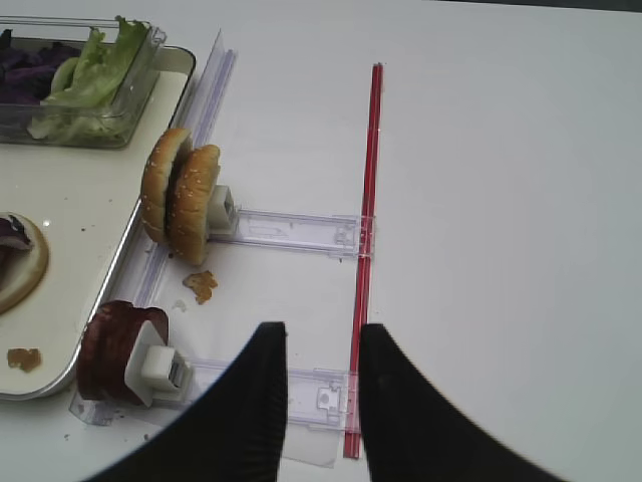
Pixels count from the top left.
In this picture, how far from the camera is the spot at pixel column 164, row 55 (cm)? 50 centimetres.
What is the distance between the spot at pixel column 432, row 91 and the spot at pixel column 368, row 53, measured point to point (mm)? 87 millimetres.
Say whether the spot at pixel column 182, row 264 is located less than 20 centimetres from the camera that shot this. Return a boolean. False
